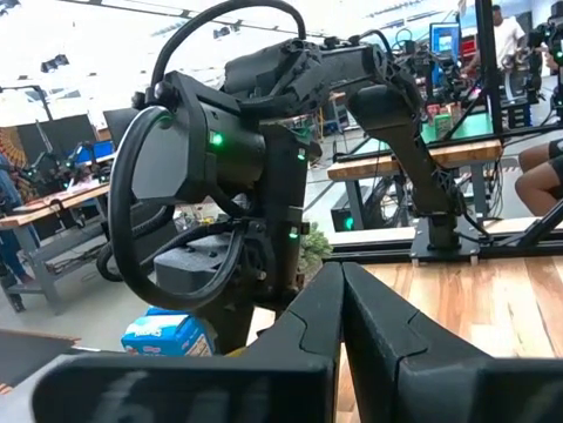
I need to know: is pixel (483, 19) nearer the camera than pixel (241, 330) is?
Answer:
no
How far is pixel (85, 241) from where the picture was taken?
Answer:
approx. 12.1 feet
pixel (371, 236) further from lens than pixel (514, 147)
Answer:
no
